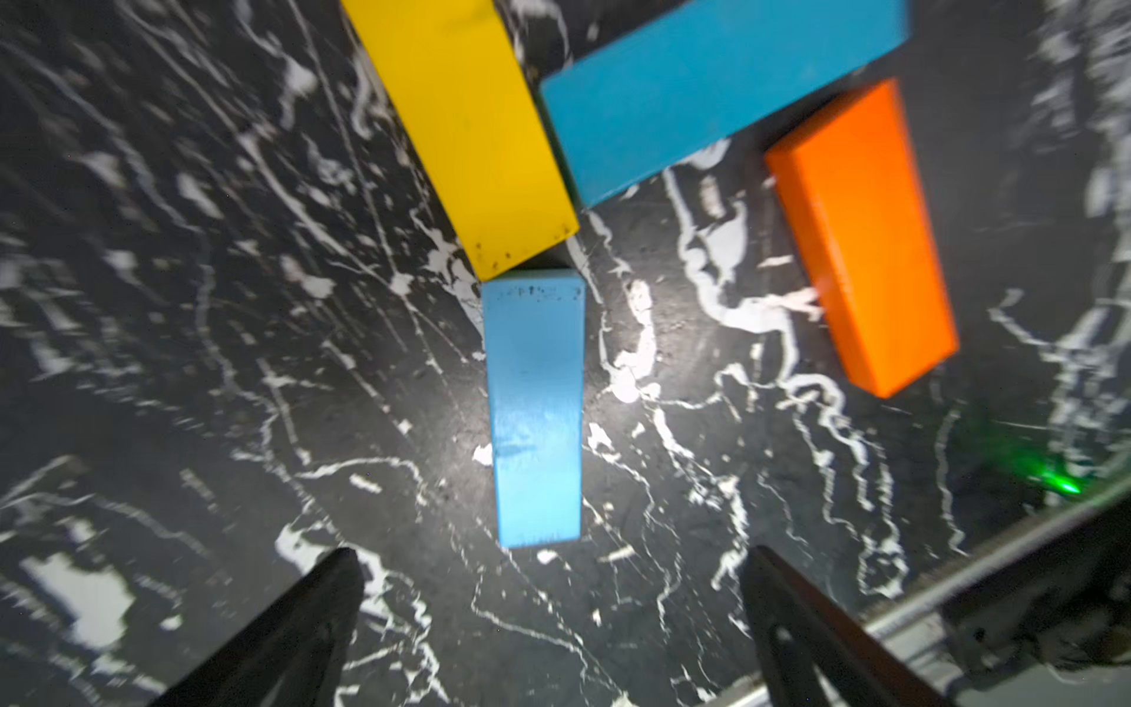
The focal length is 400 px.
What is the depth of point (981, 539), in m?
0.192
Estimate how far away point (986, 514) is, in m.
0.187
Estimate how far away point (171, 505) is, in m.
0.131
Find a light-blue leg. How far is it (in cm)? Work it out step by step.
Position in the image: (536, 410)
Opposite edges: (531, 270), (549, 543)
Size in the image = √((549 − 531)² + (543 − 270)²) = 274 px
Physical size ≈ 8.8 cm
Depth = focal length × physical size / size in the image = 400 × 8.8 / 274 = 12.8 cm
